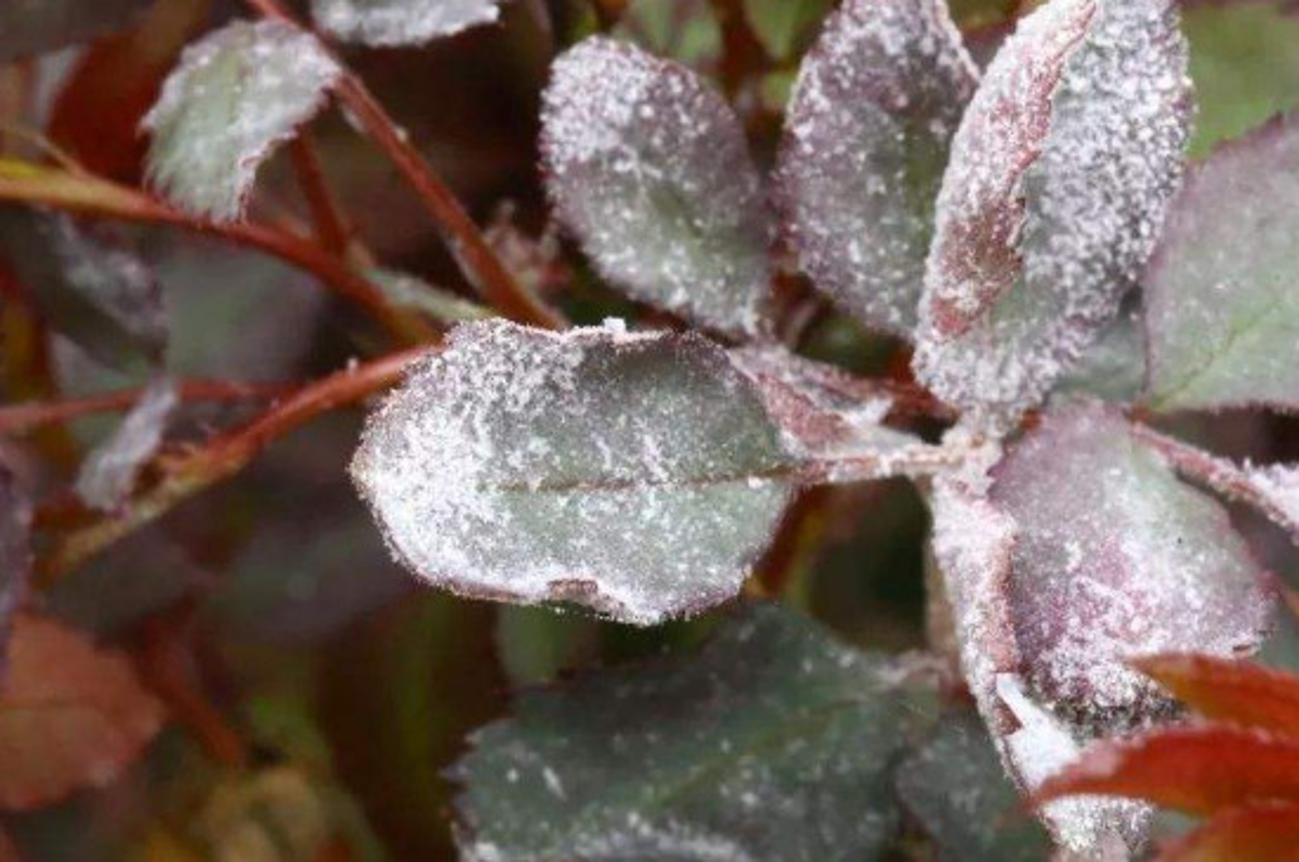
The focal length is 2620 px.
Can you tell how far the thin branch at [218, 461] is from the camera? Estimated at 222 mm.
